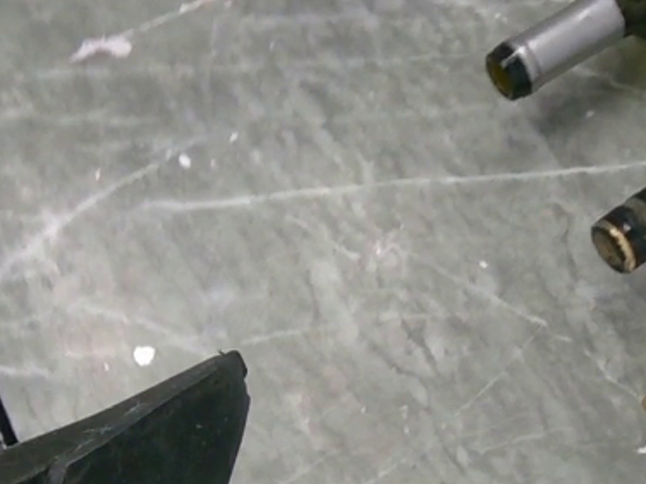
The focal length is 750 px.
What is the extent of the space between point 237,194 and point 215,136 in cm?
3.6

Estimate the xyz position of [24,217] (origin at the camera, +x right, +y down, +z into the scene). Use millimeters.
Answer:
(-154, -12, 441)

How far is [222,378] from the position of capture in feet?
0.47

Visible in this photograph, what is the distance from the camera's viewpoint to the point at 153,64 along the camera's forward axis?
17.82 inches

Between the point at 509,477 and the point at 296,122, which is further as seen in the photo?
the point at 296,122

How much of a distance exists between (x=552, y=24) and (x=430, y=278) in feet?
0.47

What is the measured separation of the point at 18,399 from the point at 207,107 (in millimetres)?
181

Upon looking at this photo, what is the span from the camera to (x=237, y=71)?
1.457 feet

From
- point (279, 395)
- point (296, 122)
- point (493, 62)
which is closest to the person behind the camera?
point (493, 62)

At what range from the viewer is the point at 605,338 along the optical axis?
374mm

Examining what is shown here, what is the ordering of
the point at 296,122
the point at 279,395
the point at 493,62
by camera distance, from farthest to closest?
the point at 296,122 > the point at 279,395 > the point at 493,62

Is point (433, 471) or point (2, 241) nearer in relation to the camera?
point (433, 471)

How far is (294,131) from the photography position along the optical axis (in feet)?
1.41

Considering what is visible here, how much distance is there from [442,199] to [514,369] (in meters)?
0.10

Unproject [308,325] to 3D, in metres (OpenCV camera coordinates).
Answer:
(-0.006, 0.044, 0.401)

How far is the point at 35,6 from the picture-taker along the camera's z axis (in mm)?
473

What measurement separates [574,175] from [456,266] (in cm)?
8.4

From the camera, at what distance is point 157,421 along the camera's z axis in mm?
117

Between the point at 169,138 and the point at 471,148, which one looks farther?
the point at 169,138

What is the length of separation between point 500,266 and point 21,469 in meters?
0.33

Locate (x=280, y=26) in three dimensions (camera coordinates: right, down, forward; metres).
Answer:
(-0.021, -0.123, 0.448)

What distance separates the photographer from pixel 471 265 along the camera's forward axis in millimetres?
396

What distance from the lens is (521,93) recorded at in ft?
1.19
